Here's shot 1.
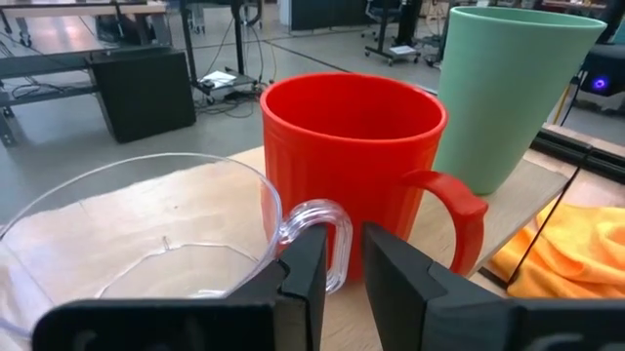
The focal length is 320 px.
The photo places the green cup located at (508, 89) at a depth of 0.2m.
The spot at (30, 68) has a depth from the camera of 1.7m.
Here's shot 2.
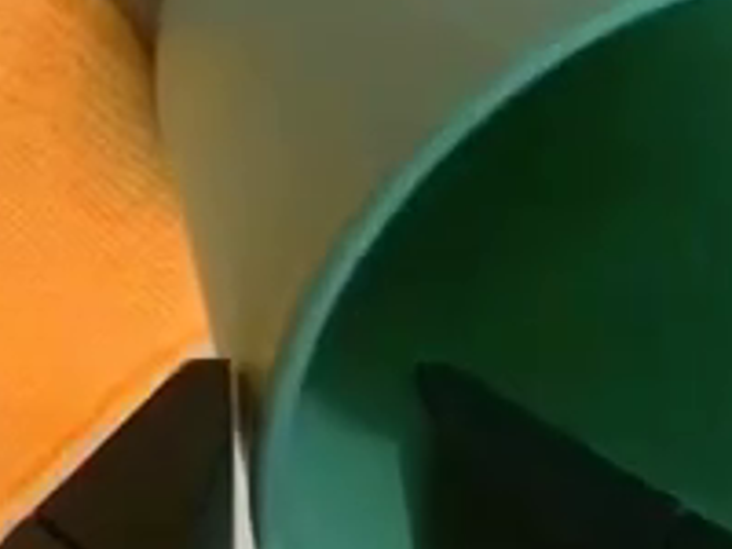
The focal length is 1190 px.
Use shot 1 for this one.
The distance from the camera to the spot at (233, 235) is 0.2m.
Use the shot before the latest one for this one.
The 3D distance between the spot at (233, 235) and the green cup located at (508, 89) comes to 0.2m.
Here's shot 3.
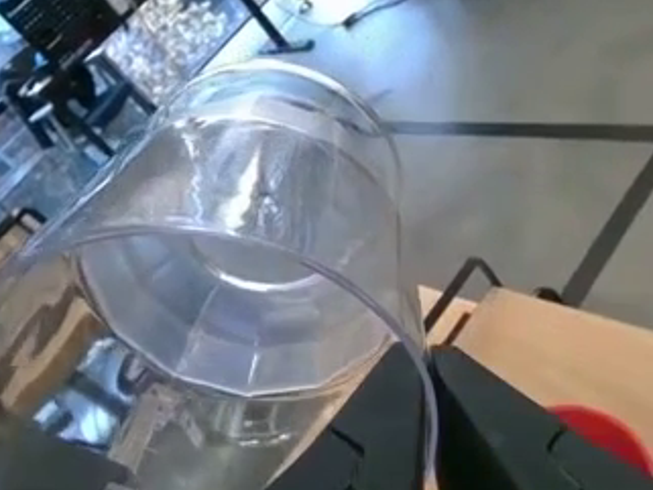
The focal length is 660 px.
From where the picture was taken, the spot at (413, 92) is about 3.1m away.
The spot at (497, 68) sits 2.8m from the camera.
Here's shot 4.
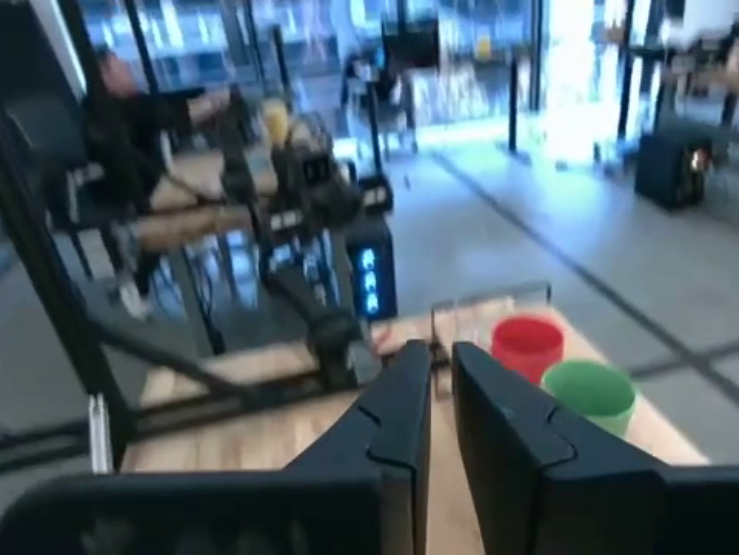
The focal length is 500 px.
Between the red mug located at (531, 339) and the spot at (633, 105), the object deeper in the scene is the spot at (633, 105).
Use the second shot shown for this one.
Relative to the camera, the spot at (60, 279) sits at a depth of 0.2m.
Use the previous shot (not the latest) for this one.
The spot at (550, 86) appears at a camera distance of 2.5m.
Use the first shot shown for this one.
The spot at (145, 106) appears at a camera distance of 2.1m.
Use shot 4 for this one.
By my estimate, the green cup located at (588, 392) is 0.5m from the camera.
